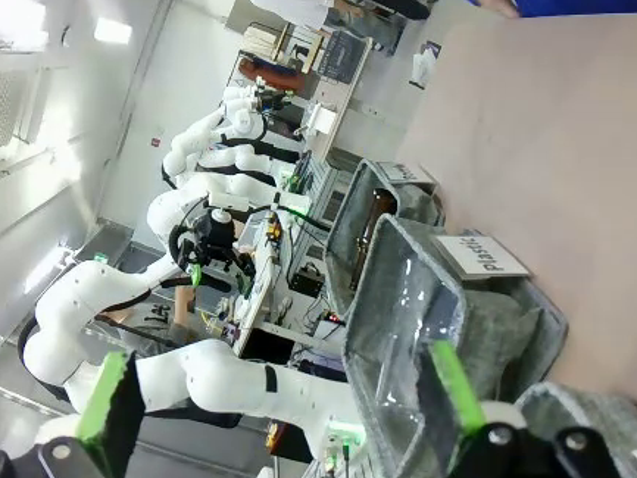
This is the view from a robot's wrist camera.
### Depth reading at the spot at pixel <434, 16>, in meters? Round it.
4.2

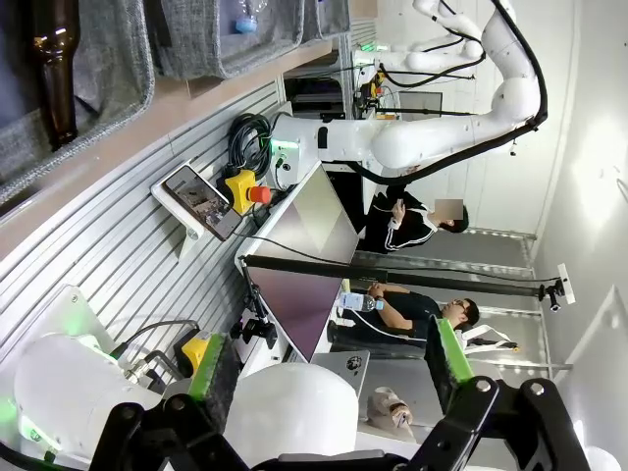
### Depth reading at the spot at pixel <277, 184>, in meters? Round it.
0.9

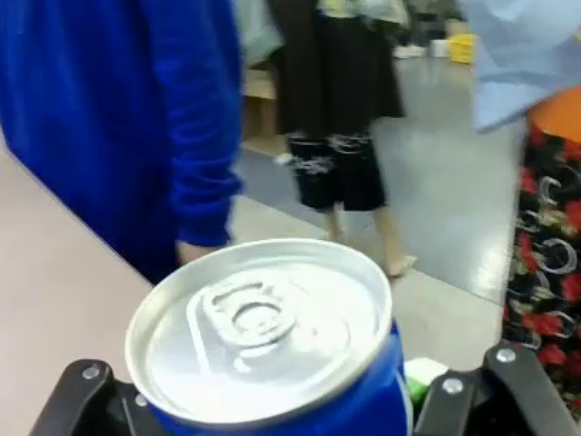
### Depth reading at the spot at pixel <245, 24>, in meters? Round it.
1.3

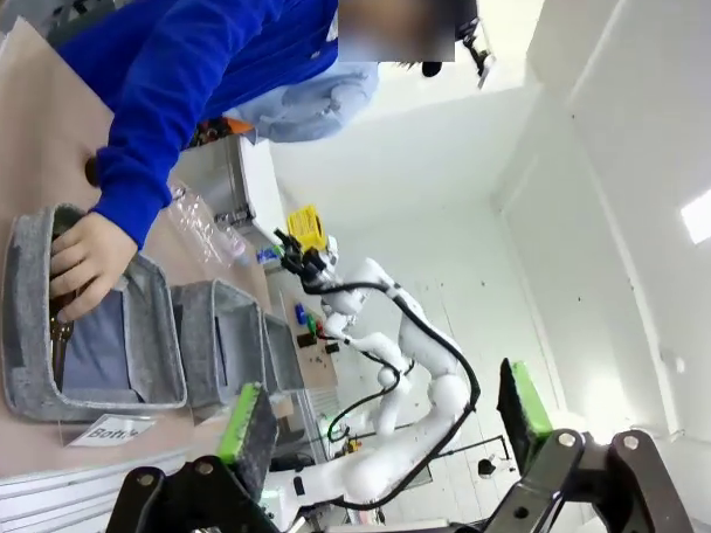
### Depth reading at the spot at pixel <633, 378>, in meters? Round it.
2.1

